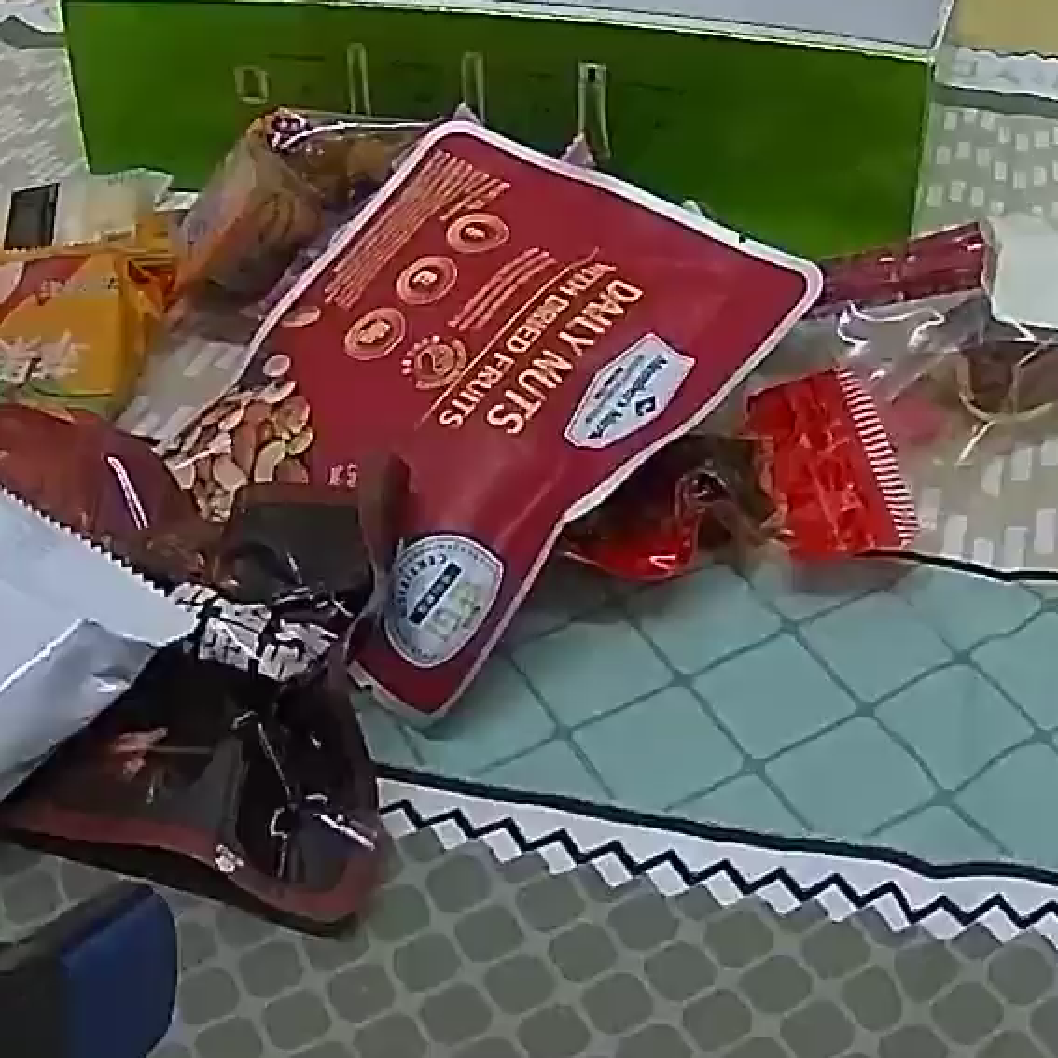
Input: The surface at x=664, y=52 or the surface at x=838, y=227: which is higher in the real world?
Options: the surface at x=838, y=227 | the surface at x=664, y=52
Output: the surface at x=664, y=52
